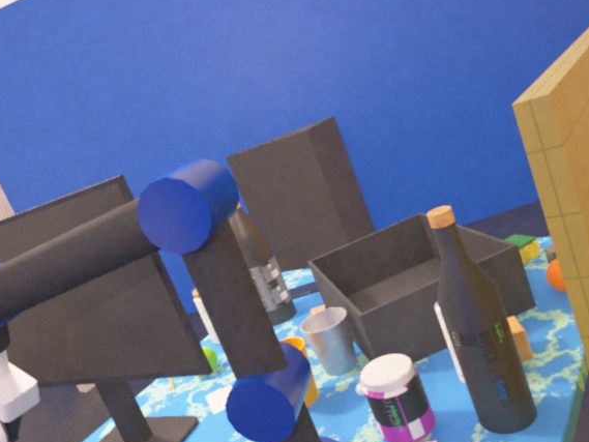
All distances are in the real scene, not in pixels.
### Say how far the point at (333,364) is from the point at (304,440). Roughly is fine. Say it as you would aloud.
twenty-nine centimetres

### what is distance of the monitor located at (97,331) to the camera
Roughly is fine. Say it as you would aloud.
ninety-four centimetres

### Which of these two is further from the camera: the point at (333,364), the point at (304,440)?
the point at (333,364)

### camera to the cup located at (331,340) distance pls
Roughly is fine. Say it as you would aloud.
ninety-nine centimetres

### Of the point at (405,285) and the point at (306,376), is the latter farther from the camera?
nope

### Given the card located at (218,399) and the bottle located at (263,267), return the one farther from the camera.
the bottle

